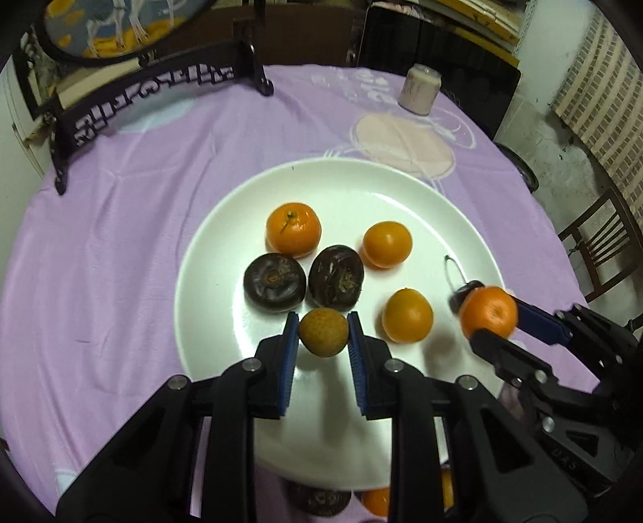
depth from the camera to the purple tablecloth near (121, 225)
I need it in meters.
0.185
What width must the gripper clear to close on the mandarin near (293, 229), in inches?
1.5
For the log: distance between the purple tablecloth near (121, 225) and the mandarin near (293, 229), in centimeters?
18.3
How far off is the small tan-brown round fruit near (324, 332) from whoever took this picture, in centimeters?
10.5
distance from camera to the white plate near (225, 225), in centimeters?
17.1
